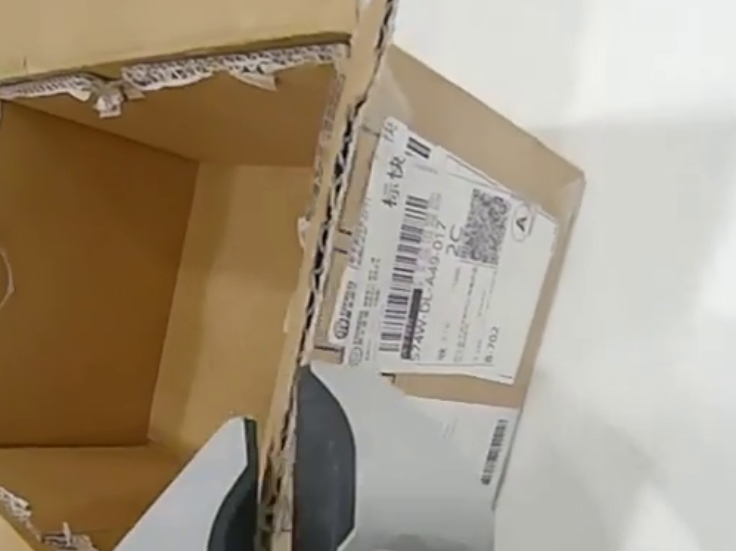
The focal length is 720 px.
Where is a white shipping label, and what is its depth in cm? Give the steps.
Position in the image: (450, 258)
Edges: (420, 371), (473, 169)
Apparent size = √((473 − 420)² + (371 − 169)²) = 209 px
Real size ≈ 7.5 cm
Distance from the camera = focal length × real size ÷ apparent size = 720 × 7.5 ÷ 209 = 25.8 cm
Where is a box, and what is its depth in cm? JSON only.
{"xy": [83, 258], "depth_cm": 48.6}
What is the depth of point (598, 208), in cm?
31.7
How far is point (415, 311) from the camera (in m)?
0.25
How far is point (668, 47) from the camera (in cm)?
29.8
